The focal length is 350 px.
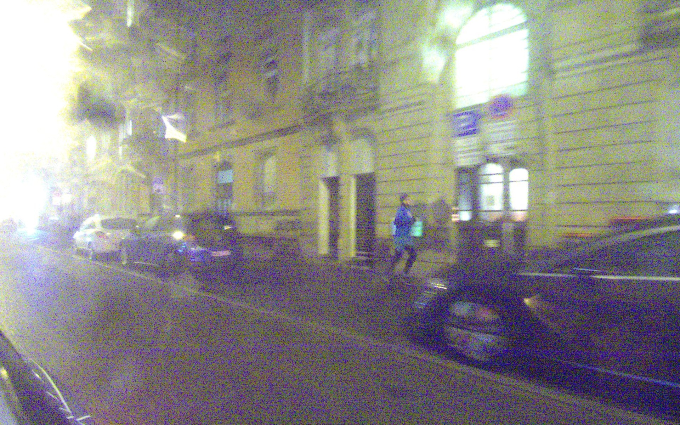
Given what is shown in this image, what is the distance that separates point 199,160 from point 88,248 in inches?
212

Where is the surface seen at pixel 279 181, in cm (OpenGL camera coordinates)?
(-183, 94, -1165)

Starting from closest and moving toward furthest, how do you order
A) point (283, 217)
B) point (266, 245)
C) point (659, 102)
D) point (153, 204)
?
point (659, 102)
point (283, 217)
point (266, 245)
point (153, 204)

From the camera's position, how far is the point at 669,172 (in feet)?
17.9

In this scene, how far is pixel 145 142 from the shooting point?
17.1 m

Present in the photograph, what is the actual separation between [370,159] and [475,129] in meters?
3.97

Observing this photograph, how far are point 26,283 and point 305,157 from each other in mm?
7394

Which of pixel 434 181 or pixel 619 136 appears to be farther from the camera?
pixel 434 181

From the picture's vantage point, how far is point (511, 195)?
727cm

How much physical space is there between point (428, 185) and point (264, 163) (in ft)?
21.7

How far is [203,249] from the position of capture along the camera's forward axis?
323 inches

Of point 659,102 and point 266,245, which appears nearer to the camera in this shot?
point 659,102

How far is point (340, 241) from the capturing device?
974cm

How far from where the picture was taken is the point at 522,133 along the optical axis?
17.4 feet

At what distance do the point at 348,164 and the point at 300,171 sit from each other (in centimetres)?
191

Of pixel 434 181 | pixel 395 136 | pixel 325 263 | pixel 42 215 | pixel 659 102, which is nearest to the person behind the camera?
pixel 659 102

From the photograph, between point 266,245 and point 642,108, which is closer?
point 642,108

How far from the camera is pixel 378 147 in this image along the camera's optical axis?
9026 millimetres

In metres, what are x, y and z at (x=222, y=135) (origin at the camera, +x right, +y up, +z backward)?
(-4.49, 2.94, -14.15)

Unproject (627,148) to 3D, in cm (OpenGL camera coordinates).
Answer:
(477, 100, -575)

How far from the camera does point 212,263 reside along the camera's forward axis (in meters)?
8.36

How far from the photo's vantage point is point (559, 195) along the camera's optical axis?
6342mm

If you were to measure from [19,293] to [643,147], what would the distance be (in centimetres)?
1135
